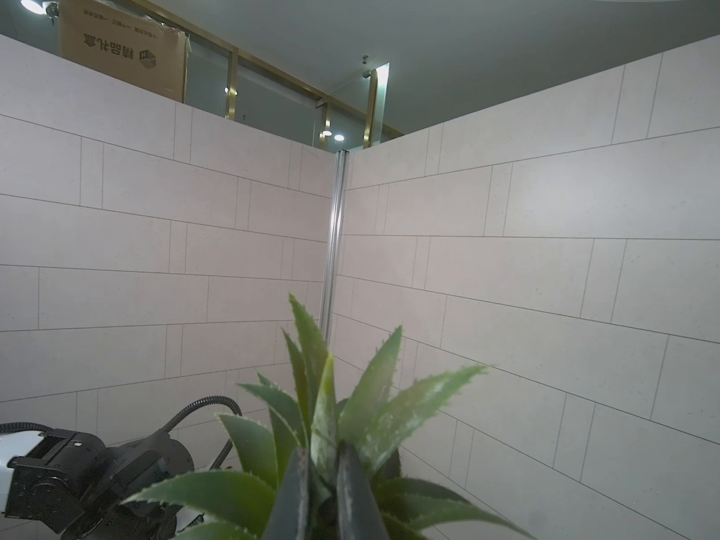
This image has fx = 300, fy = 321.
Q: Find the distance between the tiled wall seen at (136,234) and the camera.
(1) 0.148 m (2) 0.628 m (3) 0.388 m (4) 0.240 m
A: (2)
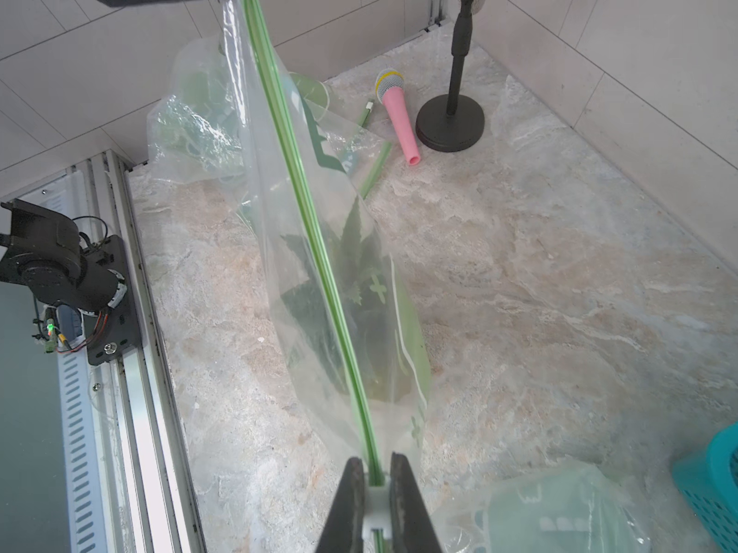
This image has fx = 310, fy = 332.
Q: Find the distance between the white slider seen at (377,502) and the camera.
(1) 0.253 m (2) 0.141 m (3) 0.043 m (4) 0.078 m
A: (4)
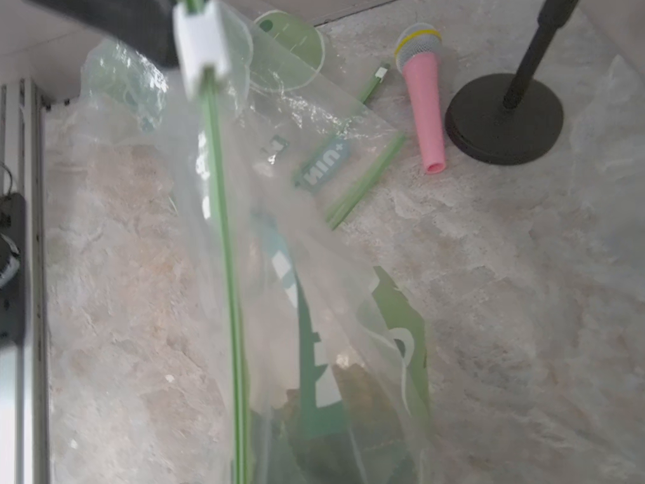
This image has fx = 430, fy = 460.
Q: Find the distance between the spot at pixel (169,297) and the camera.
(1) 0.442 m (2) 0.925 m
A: (1)
